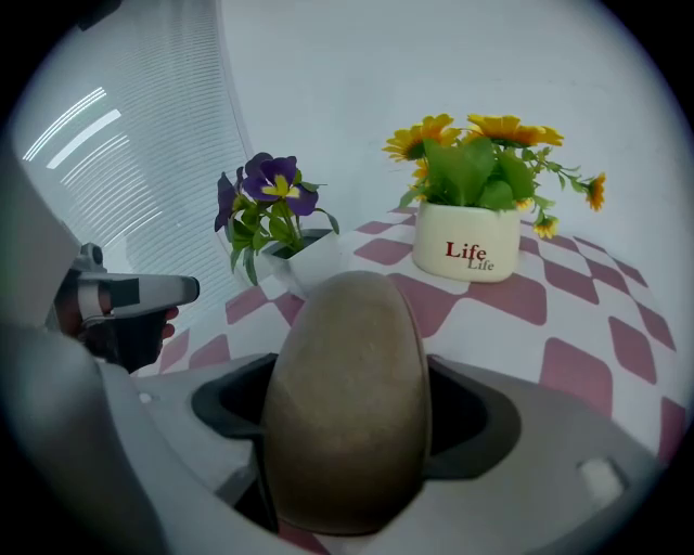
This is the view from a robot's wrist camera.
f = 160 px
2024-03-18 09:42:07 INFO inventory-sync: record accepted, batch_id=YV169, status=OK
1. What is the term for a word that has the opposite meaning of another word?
A word with the opposite meaning of another word is called an antonym.
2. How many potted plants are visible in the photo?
There are two potted plants visible.
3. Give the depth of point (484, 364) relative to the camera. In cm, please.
approx. 8.9 cm
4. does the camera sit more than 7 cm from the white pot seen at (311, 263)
yes
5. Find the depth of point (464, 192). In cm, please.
approx. 12.0 cm
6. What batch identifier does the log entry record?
The log entry records the batch identifier YV169.
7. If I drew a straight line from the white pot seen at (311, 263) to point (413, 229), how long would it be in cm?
approx. 22.8 cm
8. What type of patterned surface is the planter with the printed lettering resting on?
A checkered tablecloth or similar covering.
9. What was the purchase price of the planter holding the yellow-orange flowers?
The photo does not show what the planter cost, so its price cannot be determined.
